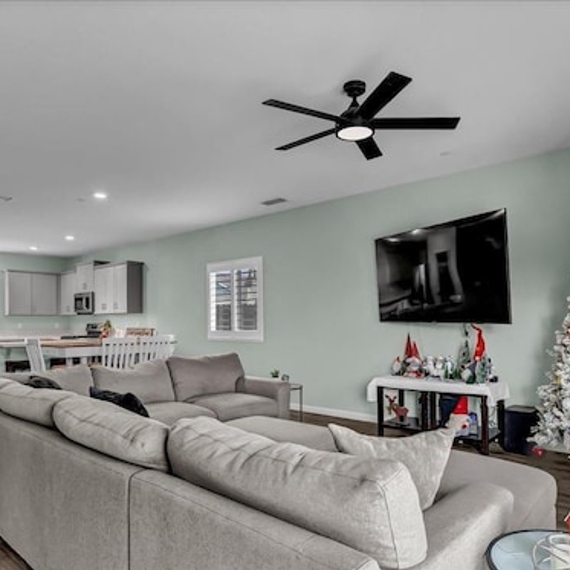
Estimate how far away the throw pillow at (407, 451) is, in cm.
149.6
